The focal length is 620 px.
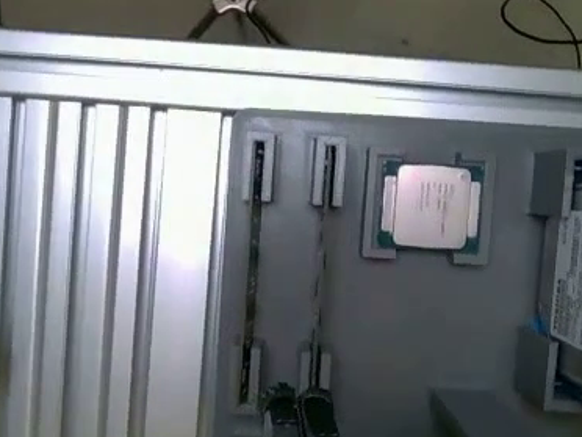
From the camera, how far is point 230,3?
790 mm

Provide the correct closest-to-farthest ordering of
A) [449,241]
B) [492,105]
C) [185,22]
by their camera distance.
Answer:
[449,241] < [492,105] < [185,22]

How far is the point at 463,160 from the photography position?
0.32 m

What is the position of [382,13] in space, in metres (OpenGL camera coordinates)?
(0.172, 0.389, -1.188)

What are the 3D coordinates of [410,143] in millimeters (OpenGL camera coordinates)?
(62, 39, -331)

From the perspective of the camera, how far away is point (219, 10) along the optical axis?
2.612 feet

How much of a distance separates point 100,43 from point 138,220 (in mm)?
98

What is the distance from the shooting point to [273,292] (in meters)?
0.33

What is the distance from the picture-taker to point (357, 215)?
1.088 ft

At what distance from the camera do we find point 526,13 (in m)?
1.20

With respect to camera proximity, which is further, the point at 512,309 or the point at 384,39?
the point at 384,39

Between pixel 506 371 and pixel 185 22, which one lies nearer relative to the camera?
pixel 506 371

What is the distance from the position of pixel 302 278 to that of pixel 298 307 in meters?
0.02

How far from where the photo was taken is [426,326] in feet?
1.10

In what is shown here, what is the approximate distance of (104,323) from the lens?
13.19 inches

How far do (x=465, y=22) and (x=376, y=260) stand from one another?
0.99 metres

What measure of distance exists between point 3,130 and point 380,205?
0.685ft

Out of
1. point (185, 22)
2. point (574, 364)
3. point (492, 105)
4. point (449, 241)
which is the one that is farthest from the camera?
point (185, 22)

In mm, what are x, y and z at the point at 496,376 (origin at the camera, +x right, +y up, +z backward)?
(110, -85, -337)

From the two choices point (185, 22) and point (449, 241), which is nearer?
point (449, 241)

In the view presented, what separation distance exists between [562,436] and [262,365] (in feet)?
0.54

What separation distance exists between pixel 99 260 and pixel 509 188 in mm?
224

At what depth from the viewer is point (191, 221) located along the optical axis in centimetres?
33.6
